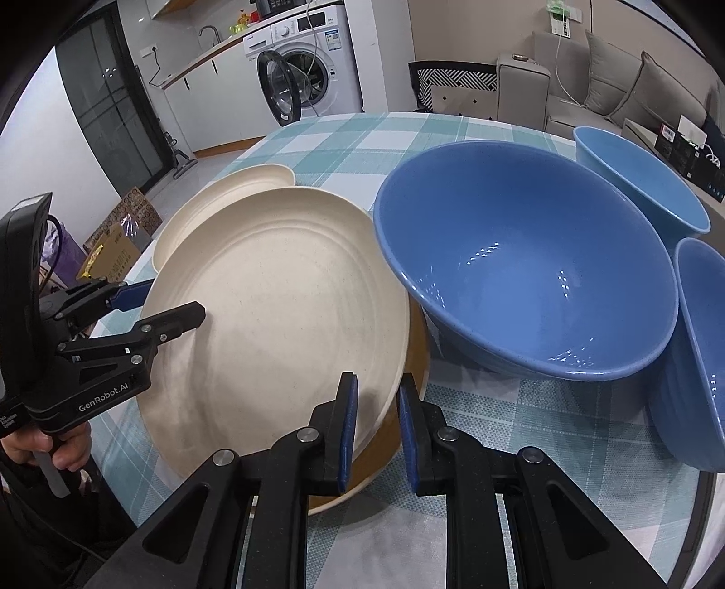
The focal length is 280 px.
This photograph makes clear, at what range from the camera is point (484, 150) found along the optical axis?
15.7 centimetres

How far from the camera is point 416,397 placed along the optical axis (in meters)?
0.098

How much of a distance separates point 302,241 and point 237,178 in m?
0.250

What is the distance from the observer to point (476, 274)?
0.179 meters

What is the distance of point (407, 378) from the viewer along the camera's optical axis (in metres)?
0.113

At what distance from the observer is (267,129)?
4.872ft

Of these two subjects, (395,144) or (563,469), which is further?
(395,144)

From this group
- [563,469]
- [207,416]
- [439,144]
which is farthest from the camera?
[439,144]

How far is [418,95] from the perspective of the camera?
1.334 metres

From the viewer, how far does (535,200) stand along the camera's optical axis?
16.6 centimetres

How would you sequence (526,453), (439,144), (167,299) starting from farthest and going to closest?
(439,144)
(167,299)
(526,453)

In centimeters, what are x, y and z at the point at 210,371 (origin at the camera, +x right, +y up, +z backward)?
(-11.0, -3.8, -16.0)

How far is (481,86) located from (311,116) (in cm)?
101.6

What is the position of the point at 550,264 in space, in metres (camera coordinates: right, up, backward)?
(0.126, 0.036, -0.170)

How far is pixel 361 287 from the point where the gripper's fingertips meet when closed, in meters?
0.059

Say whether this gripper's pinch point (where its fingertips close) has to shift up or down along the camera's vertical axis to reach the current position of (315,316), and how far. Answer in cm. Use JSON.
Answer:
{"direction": "up", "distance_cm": 3.5}

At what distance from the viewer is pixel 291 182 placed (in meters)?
0.274

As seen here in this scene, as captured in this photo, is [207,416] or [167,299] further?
[167,299]

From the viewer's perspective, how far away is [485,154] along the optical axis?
0.520ft

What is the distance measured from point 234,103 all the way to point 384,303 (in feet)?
6.861

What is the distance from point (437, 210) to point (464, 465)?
0.145 meters

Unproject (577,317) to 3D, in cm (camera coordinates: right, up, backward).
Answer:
(13.0, -0.2, -14.5)

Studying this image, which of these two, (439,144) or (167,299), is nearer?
(167,299)

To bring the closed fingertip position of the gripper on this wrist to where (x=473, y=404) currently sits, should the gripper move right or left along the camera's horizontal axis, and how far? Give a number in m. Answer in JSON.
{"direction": "right", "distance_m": 0.057}

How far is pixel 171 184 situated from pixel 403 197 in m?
2.609

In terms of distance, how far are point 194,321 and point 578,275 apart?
0.880 feet

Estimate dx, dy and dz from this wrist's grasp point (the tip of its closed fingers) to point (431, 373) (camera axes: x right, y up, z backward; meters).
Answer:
(0.033, 0.000, -0.037)
